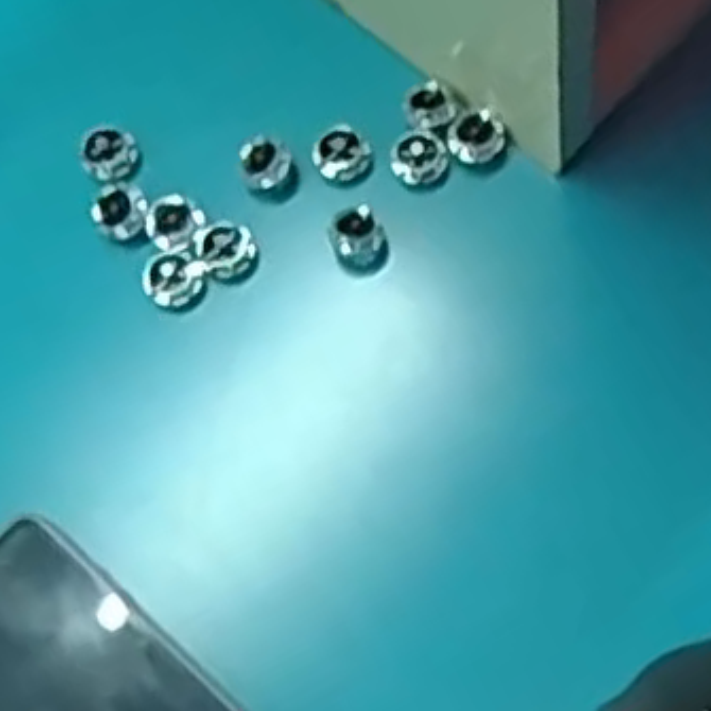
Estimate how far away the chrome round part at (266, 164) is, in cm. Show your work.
Opposite edges: (240, 164), (294, 164)
Actual size ≈ 2.5 cm
Size in the image = 294 - 240 = 54 px
Focal length ≈ 1280 px
Distance from the camera = focal length · actual size / size in the image = 1280 · 2.5 / 54 = 59.3 cm
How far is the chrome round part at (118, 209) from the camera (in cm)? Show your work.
Opposite edges: (121, 182), (121, 244)
Actual size ≈ 2.8 cm
Size in the image = 244 - 182 = 62 px
Distance from the camera = focal length · actual size / size in the image = 1280 · 2.8 / 62 = 57.8 cm
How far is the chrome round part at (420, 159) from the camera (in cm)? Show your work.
Opposite edges: (390, 161), (451, 161)
Actual size ≈ 2.9 cm
Size in the image = 451 - 390 = 61 px
Distance from the camera = focal length · actual size / size in the image = 1280 · 2.9 / 61 = 60.9 cm
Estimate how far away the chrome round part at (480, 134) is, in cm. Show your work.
Opposite edges: (445, 138), (508, 138)
Actual size ≈ 3.0 cm
Size in the image = 508 - 445 = 63 px
Distance from the camera = focal length · actual size / size in the image = 1280 · 3.0 / 63 = 61.0 cm
